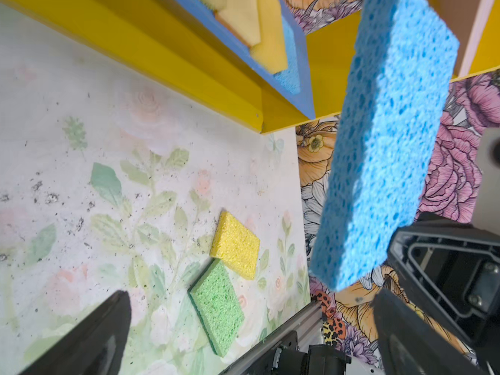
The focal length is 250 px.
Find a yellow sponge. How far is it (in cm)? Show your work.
Position in the image: (236, 243)
Edges: (225, 264), (248, 229)
Span in the image = √((248 - 225)² + (264 - 229)²) = 42 px
True span ≈ 7.9 cm
Depth = focal length · true span / span in the image = 250 · 7.9 / 42 = 47.0 cm
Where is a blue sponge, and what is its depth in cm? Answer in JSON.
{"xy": [407, 44], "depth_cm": 10.8}
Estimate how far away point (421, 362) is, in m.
0.072
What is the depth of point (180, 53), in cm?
41.4
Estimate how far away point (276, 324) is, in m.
0.555
